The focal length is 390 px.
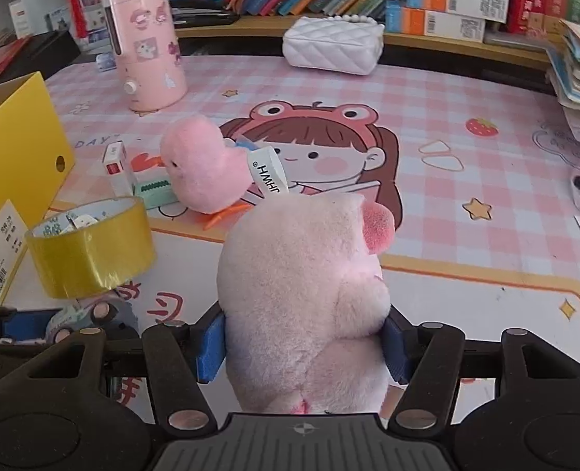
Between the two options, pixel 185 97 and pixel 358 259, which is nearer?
pixel 358 259

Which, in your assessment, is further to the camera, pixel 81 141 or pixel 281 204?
pixel 81 141

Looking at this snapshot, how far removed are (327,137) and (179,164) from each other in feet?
0.55

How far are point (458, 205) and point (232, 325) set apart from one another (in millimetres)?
233

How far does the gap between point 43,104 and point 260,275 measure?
13.33 inches

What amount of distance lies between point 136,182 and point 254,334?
0.26 meters

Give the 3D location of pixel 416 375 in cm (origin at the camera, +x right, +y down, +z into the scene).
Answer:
(2.5, 2.9, 7.2)

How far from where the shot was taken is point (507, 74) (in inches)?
17.53

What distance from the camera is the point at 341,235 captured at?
117 millimetres

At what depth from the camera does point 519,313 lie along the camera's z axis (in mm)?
216

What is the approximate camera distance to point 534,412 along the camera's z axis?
0.05 m

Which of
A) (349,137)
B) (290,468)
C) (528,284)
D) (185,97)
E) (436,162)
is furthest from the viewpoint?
(185,97)

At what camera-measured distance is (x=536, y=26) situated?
0.44 m

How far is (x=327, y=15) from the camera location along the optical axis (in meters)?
0.55

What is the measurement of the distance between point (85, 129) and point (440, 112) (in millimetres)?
434

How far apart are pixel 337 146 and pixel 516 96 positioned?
26.9 centimetres

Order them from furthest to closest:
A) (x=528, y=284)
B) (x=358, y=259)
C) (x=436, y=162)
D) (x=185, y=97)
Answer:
(x=185, y=97) → (x=436, y=162) → (x=528, y=284) → (x=358, y=259)

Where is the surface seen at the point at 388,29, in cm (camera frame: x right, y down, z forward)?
(13.7, -28.9, 47.7)

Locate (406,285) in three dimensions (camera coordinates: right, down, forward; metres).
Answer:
(0.075, 0.033, 0.242)

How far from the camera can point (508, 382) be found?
64 millimetres

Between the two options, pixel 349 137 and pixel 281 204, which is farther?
pixel 349 137

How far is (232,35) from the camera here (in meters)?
0.55

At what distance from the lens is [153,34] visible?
0.38 metres
